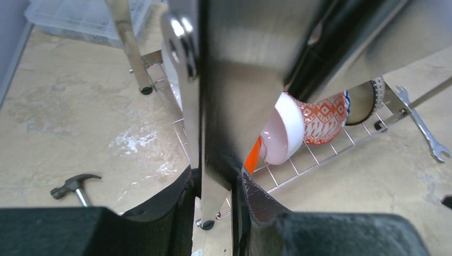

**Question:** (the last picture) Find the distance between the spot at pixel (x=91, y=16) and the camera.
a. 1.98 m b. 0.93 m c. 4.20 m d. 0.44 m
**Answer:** d. 0.44 m

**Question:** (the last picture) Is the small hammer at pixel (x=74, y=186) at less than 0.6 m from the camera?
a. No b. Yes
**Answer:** b. Yes

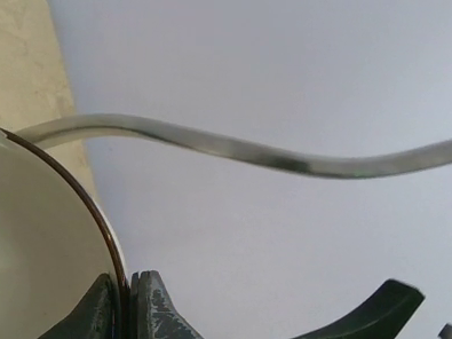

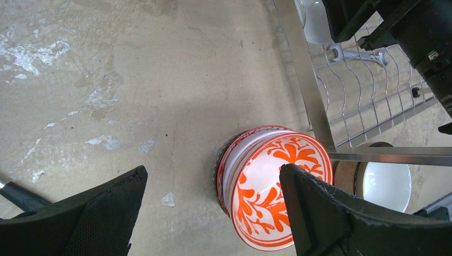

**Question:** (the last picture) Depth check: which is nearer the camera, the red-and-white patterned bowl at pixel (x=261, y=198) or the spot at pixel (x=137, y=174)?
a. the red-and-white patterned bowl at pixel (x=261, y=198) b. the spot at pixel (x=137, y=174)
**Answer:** b. the spot at pixel (x=137, y=174)

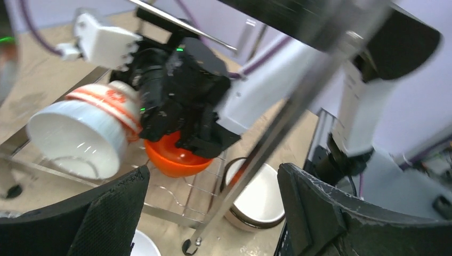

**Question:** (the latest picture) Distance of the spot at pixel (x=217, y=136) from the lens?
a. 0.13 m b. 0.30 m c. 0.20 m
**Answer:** b. 0.30 m

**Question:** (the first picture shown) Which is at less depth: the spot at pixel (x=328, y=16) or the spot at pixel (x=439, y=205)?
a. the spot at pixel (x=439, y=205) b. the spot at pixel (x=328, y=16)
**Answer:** b. the spot at pixel (x=328, y=16)

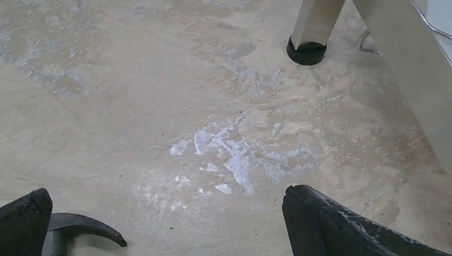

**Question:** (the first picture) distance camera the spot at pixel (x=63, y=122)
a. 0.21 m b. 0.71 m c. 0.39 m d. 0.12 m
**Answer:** c. 0.39 m

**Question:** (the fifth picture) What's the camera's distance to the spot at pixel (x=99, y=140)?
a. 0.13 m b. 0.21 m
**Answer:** b. 0.21 m

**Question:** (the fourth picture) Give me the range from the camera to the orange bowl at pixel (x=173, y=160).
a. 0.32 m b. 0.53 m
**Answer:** a. 0.32 m

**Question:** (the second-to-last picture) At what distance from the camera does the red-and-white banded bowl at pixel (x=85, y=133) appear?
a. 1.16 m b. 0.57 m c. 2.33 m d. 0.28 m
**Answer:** d. 0.28 m

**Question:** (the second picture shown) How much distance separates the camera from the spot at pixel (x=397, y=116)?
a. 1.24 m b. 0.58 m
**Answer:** b. 0.58 m

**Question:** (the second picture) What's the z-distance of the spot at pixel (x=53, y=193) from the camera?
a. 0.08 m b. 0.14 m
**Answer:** b. 0.14 m

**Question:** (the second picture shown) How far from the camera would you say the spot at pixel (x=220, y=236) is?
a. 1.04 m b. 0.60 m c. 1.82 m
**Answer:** b. 0.60 m

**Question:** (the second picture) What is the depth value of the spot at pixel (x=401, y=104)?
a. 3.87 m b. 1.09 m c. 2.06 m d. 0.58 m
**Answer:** d. 0.58 m

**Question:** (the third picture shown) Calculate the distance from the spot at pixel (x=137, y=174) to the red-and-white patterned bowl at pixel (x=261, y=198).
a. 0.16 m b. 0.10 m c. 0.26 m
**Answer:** a. 0.16 m

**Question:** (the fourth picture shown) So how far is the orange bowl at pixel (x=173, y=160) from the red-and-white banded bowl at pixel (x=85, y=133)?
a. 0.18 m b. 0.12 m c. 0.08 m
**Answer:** b. 0.12 m

